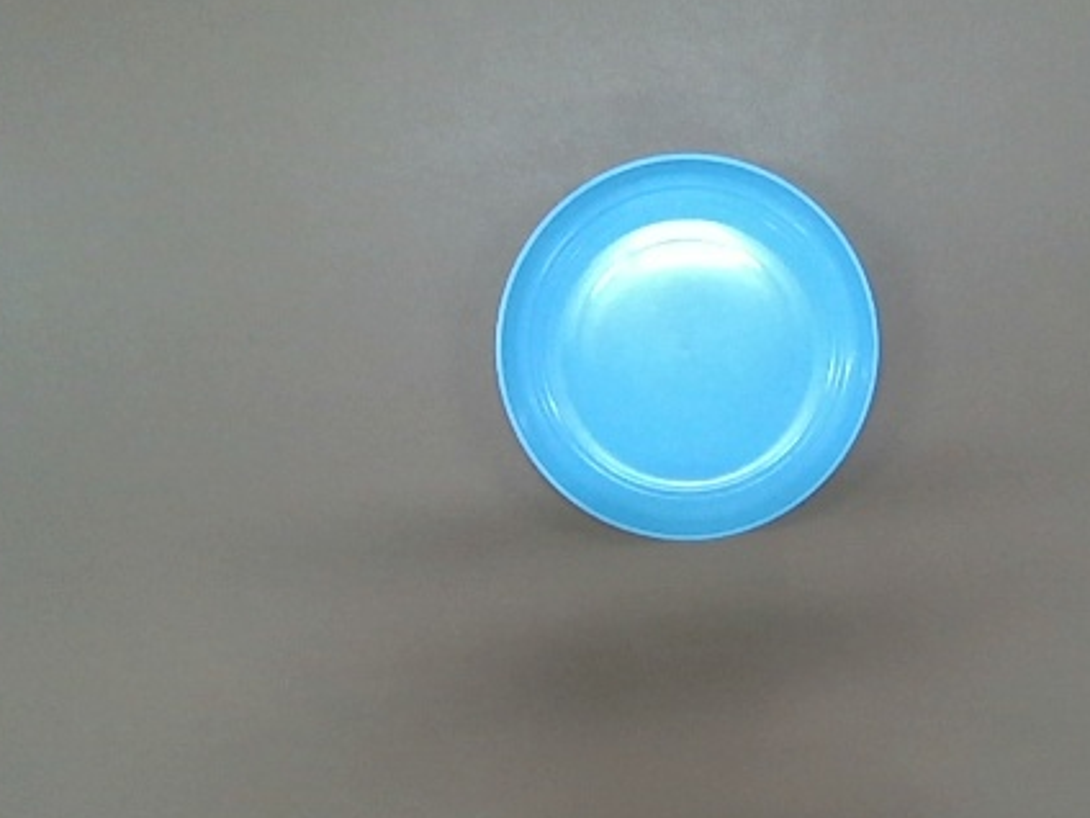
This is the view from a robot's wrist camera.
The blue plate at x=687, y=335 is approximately 19.8 centimeters in width.
